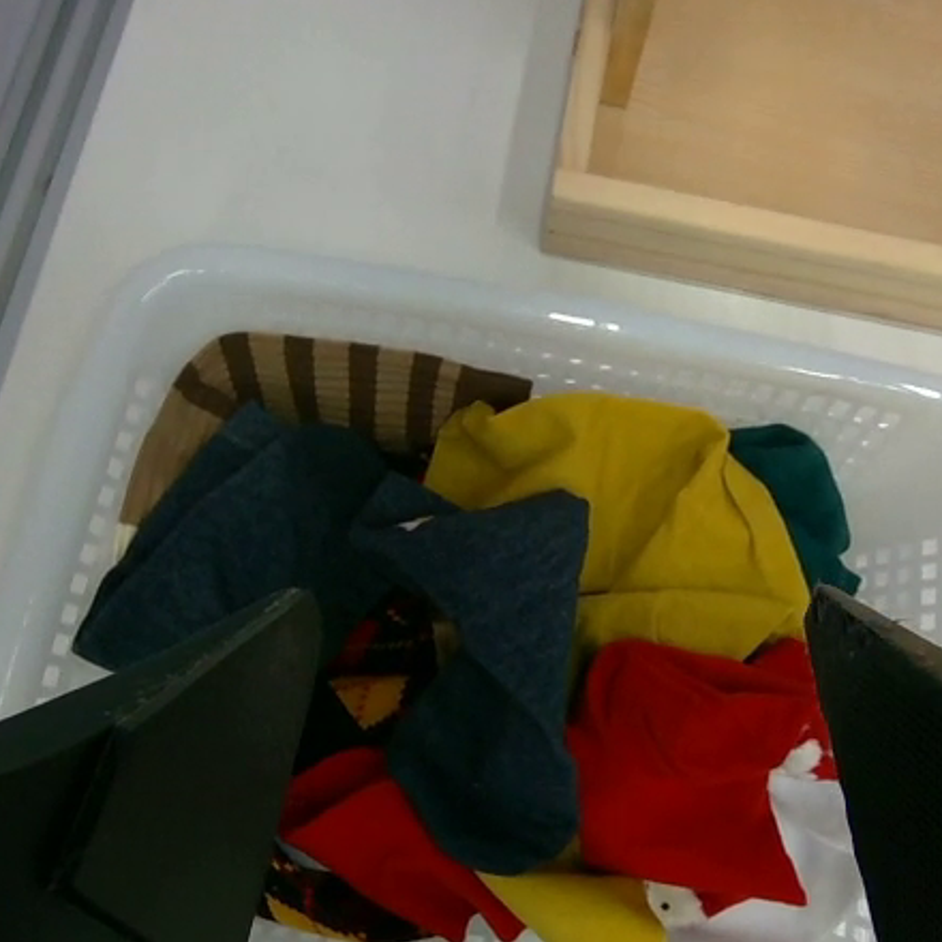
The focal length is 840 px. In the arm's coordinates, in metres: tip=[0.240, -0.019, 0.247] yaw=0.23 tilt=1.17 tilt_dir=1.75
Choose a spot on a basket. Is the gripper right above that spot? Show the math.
Basket: pixel (934, 463)
Spot straight below the gripper: (515, 672)
Error right in the picture ≈ 0.168 m
Error up in the picture ≈ 0.088 m
Picture right, in the arm's axes = (cos(yaw), sin(yaw)) = (cos(0.23), sin(0.23)) = (0.974, 0.228)
Picture up, in the arm's axes = (-sin(yaw), cos(yaw)) = (-0.228, 0.974)
Move = error right × picture right + error up × picture up = 0.168 × (0.974, 0.228) + 0.088 × (-0.228, 0.974) = (0.144, 0.124) m
Target = tip + move = (0.240, -0.019) + (0.144, 0.124) = (0.384, 0.105) m
Distance to move = √(0.144² + 0.124²) = 0.190 m
Lined up (within 0.02 m)? 0.190 ≥ 0.02, so no
